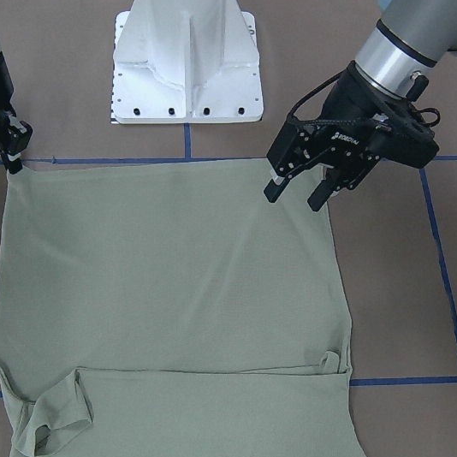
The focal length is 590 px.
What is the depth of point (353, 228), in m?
0.963
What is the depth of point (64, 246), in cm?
91.5
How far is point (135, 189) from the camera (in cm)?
96.8
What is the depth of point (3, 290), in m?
0.876
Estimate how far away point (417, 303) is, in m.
0.910
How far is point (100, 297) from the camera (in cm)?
88.3
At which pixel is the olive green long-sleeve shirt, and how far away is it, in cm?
(172, 363), 84.3 cm
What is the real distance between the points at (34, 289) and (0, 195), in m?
0.184
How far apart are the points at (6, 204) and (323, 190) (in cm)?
51.1
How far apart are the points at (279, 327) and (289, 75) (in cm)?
50.4
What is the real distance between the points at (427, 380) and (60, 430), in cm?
51.9
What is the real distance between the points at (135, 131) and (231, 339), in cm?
41.7
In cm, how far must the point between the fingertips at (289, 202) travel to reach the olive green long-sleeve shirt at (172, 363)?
28.2
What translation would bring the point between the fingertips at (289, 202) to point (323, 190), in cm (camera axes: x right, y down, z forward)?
4.2, -1.4, -0.3
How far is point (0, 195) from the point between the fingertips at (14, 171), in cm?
4.6
